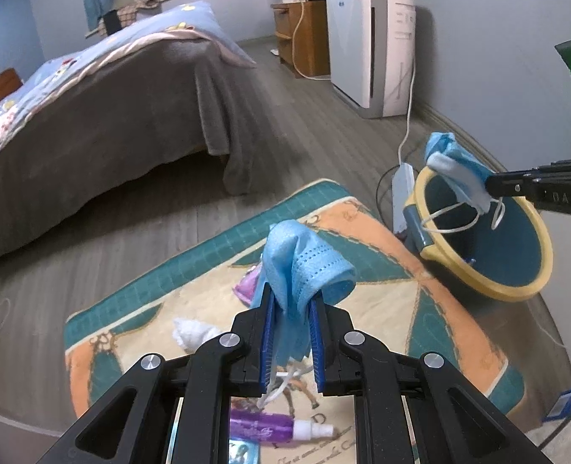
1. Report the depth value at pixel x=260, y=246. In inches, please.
I'd say 13.3 inches.
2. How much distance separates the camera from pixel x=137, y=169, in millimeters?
Looks like 659 millimeters.
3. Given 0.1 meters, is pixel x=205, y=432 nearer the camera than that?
yes
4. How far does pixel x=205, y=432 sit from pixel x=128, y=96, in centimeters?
It comes to 72.8 centimeters.
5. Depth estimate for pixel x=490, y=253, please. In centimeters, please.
39.7 centimeters from the camera.
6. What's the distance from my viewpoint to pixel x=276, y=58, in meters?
Approximately 1.772 meters.
